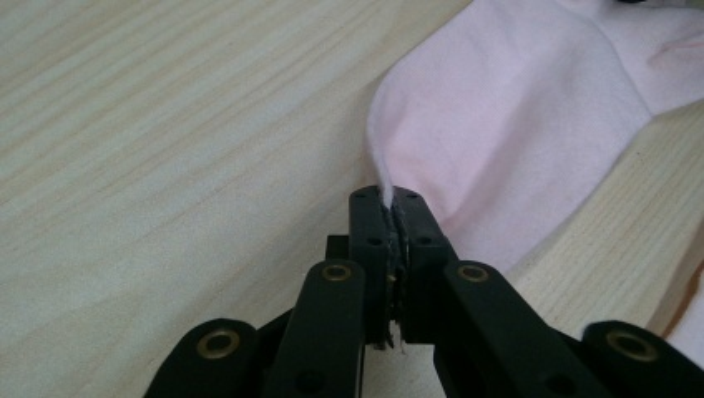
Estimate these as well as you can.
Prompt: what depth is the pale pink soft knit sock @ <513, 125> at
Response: 4.5 inches.

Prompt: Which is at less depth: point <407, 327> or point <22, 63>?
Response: Point <407, 327>.

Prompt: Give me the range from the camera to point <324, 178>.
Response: 4.6 inches.

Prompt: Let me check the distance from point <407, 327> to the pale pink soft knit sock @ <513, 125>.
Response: 3.0 inches.

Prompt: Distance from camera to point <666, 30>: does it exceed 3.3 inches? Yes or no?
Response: Yes.

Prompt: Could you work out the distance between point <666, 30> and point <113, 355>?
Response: 8.5 inches.

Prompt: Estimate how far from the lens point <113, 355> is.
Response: 3.8 inches.

